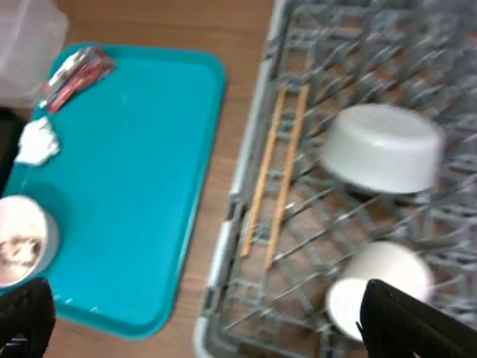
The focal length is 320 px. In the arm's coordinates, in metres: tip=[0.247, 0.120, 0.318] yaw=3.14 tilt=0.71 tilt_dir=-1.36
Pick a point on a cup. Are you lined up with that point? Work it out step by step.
Cup: at (389, 263)
Where the gripper would land if lowered vertically: (254, 272)
Offset right in the image: about 0.130 m
Offset up in the image: about 0.010 m
Image right, in the arm's axes = (cos(yaw), sin(yaw)) = (cos(3.14), sin(3.14)) = (-1.000, 0.002)
Image up, in the arm's axes = (-sin(yaw), cos(yaw)) = (-0.002, -1.000)
Move = offset right * image right + offset up * image up = 0.130 * (-1.000, 0.002) + 0.010 * (-0.002, -1.000) = (-0.130, -0.010) m
Goal = tip + move = (0.247, 0.120) + (-0.130, -0.010) = (0.117, 0.110) m
Distance to move = sqrt((-0.130)^2 + (-0.010)^2) = 0.130 m
Lined up (within 0.02 m)? 0.130 >= 0.02, so no
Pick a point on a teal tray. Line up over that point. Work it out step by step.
Teal tray: at (116, 188)
Where the gripper would land if lowered vertically: (254, 272)
Offset right in the image: about -0.196 m
Offset up in the image: about 0.117 m
Image right, in the arm's axes = (cos(yaw), sin(yaw)) = (cos(3.14), sin(3.14)) = (-1.000, 0.002)
Image up, in the arm's axes = (-sin(yaw), cos(yaw)) = (-0.002, -1.000)
Move = offset right * image right + offset up * image up = -0.196 * (-1.000, 0.002) + 0.117 * (-0.002, -1.000) = (0.196, -0.117) m
Goal = tip + move = (0.247, 0.120) + (0.196, -0.117) = (0.443, 0.003) m
Distance to move = sqrt(0.196^2 + (-0.117)^2) = 0.228 m
Already lined up (within 0.02 m)? 0.228 >= 0.02, so no
